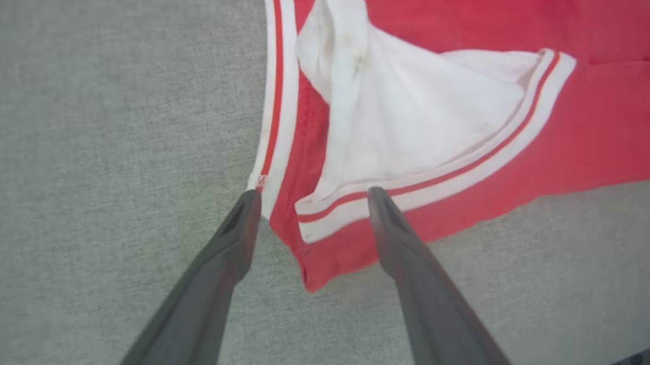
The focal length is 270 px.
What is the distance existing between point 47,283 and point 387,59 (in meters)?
0.19

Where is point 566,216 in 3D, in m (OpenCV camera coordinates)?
(0.138, 0.019, 0.148)

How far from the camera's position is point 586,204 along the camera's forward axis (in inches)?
5.88

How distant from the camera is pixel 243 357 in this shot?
134mm

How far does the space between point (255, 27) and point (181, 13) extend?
0.04 meters

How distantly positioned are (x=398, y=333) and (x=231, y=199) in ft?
0.36

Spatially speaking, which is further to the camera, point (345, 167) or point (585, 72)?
point (585, 72)

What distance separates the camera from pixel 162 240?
0.13 meters

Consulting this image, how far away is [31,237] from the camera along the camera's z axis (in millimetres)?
126

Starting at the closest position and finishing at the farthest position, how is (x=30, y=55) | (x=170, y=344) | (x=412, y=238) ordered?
(x=170, y=344) → (x=412, y=238) → (x=30, y=55)

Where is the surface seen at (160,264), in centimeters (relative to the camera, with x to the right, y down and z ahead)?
(-7.9, 3.9, 12.9)

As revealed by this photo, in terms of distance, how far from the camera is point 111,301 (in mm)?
127

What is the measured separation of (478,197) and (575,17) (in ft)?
0.41

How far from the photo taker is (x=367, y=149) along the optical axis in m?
0.12

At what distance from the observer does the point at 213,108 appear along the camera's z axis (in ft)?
0.44

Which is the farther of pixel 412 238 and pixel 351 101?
pixel 351 101

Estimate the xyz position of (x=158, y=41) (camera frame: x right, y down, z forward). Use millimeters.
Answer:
(-85, -72, 134)

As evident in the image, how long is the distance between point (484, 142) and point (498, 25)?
7.5 centimetres

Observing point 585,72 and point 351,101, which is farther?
point 585,72

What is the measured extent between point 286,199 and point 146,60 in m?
0.10

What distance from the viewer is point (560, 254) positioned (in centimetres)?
14.9

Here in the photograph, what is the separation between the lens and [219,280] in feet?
0.23

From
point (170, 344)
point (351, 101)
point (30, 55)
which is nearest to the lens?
point (170, 344)
